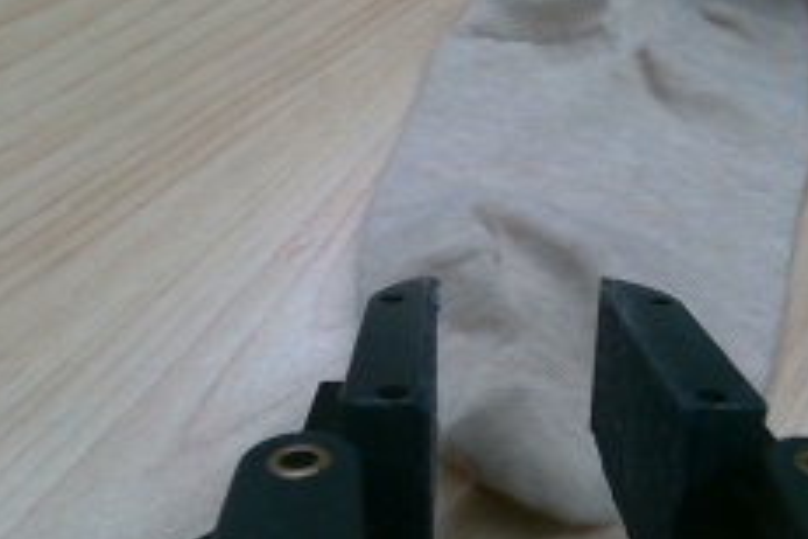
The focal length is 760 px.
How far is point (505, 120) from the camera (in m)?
0.165
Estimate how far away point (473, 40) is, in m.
0.179
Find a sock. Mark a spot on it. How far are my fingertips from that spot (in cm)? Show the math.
Where the fingertips would meet: pixel (513, 344), depth ~ 11.2 cm
Sock: pixel (606, 145), depth ~ 16.2 cm
Forward = object depth - fingertip depth = 16.2 - 11.2 = 5.0 cm
Right of the fingertips ~ 2.5 cm
Down from the fingertips ~ -4.0 cm
Total distance = sqrt(forward**2 + right**2 + down**2) = sqrt(5.0**2 + 2.5**2 + (-4.0)**2) = 6.9 cm
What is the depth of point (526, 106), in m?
0.167
